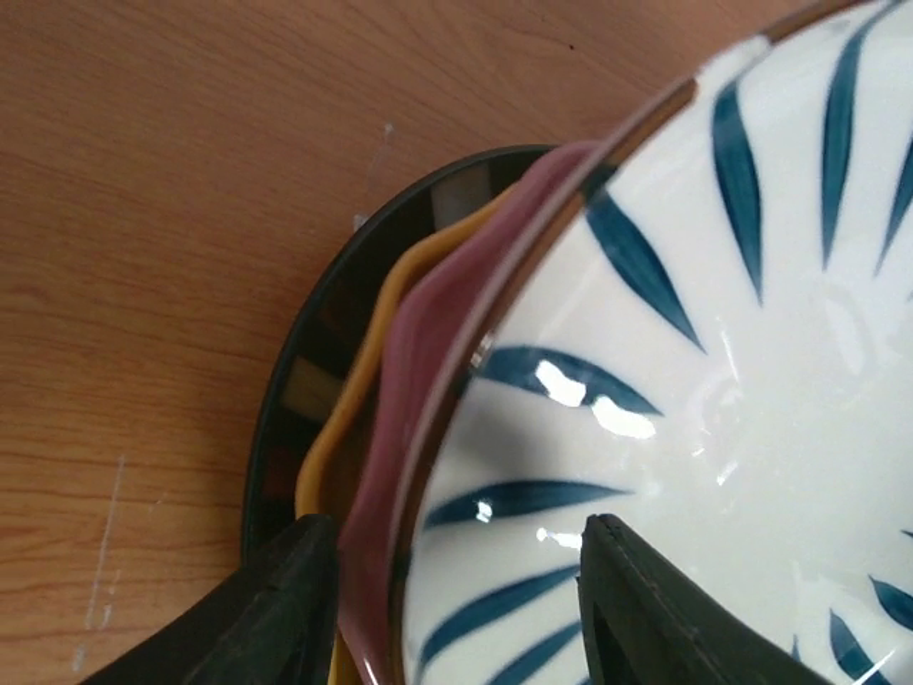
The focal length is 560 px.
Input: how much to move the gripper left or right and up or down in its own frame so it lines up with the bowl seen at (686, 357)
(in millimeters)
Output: right: 45; up: 23
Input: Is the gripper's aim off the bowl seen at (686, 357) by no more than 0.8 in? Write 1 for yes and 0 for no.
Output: 0
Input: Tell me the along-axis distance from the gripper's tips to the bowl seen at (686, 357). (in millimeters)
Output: 28
